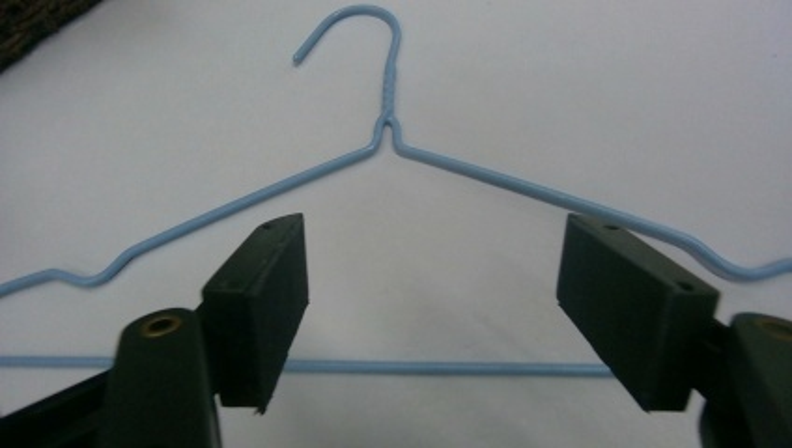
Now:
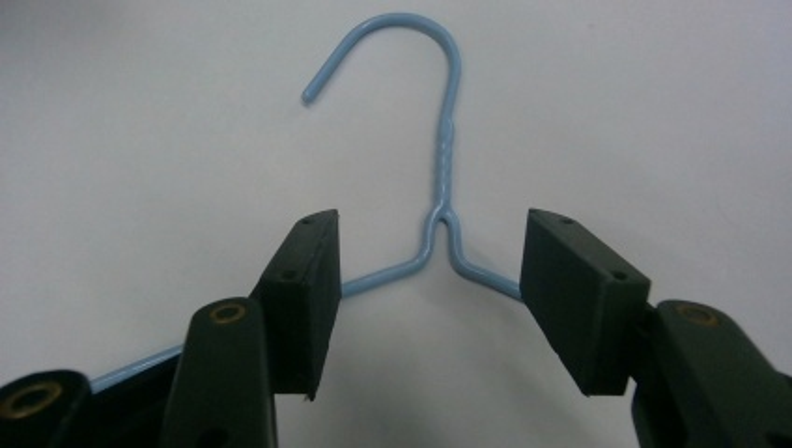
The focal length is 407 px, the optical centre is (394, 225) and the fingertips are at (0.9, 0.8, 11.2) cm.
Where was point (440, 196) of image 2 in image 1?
[385, 107]
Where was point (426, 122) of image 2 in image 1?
[377, 68]
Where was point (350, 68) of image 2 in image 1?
[327, 41]
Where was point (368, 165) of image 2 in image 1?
[337, 96]
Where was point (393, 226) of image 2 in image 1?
[353, 130]
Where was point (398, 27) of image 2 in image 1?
[360, 14]
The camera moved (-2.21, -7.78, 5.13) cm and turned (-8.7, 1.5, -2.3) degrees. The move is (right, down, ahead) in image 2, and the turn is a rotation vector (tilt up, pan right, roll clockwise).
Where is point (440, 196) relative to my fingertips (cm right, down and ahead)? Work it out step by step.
Same point in image 1: (385, 107)
Lens distortion: small
With the camera's turn undone = (385, 107) rotated by (8.7, -1.5, 2.3) degrees = (380, 36)
Shift in y = 36 − 196 = -160 px
Pixels from centre = 36 − 225 = -189 px
Depth = (focal length × move down − pixels from centre × move ahead) ÷ shift = (407 × (-7.78) − (-189) × 5.13) ÷ (-160) = (-3166.46 − (-969.57)) ÷ (-160) = -2196.89 ÷ (-160) = 13.7 cm
Right of the camera = (x − centre x) × depth ÷ focal length = (440 − 394) × 13.7 ÷ 407 = 1.5 cm
Down from the camera = (y − centre y) × depth ÷ focal length = (196 − 225) × 13.7 ÷ 407 = -1.0 cm
From the fingertips = (right, down, depth) − fingertips = (1.5, -1.0, 13.7) − (0.9, 0.8, 11.2) = (0.6, -1.8, 2.5) cm
If I closed now, would that point be between the fingertips? no
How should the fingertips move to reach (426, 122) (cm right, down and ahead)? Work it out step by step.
Same point in image 1: (377, 68)
Lens distortion: small
With the camera's turn undone = (377, 68) rotated by (8.7, -1.5, 2.3) degrees = (373, -9)
Shift in y = -9 − 122 = -131 px
Pixels from centre = -9 − 225 = -234 px
Depth = (focal length × move down − pixels from centre × move ahead) ÷ shift = (407 × (-7.78) − (-234) × 5.13) ÷ (-131) = (-3166.46 − (-1200.42)) ÷ (-131) = -1966.04 ÷ (-131) = 15.0 cm
Right of the camera = (x − centre x) × depth ÷ focal length = (426 − 394) × 15.0 ÷ 407 = 1.2 cm
Down from the camera = (y − centre y) × depth ÷ focal length = (122 − 225) × 15.0 ÷ 407 = -3.8 cm
From the fingertips = (right, down, depth) − fingertips = (1.2, -3.8, 15.0) − (0.9, 0.8, 11.2) = (0.3, -4.6, 3.8) cm
If I closed now, would that point be between the fingertips? no
